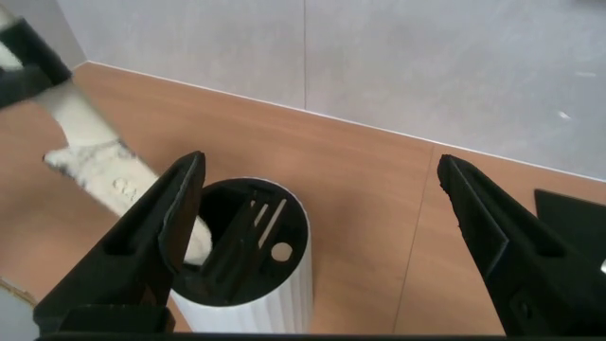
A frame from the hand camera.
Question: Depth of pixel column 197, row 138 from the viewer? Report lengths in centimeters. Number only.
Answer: 76.5

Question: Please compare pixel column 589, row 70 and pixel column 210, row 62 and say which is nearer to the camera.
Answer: pixel column 589, row 70

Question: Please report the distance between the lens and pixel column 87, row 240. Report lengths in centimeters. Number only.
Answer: 54.7

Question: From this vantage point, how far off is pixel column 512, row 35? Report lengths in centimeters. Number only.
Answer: 48.9

